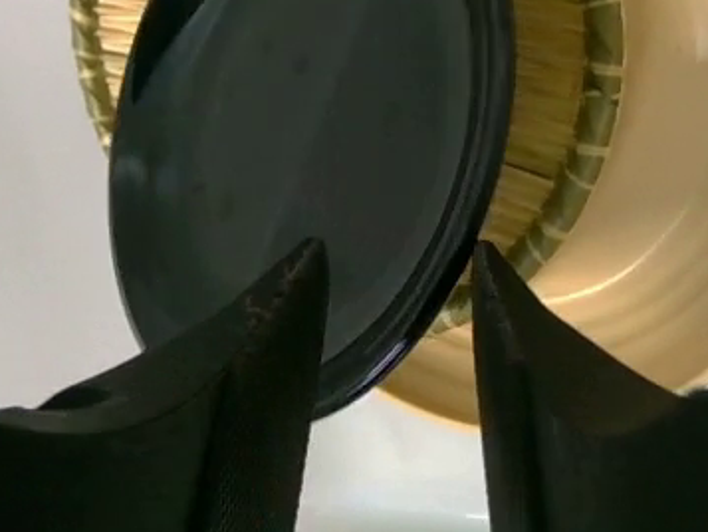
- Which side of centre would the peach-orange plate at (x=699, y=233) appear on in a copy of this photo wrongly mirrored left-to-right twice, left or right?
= right
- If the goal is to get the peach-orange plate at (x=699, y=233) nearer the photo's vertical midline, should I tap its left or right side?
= right
